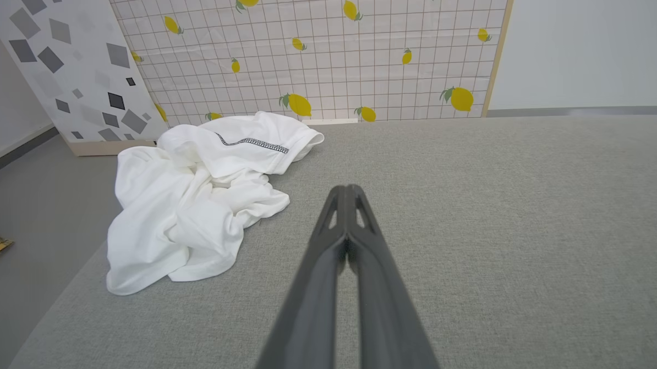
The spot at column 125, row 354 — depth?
21.7 centimetres
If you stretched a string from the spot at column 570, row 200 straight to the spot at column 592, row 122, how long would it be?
26.7 centimetres
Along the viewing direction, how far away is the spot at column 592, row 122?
42.4 centimetres
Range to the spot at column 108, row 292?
26.4 centimetres
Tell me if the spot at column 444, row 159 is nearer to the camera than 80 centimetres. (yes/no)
yes
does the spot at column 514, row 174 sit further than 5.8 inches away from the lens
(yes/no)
yes
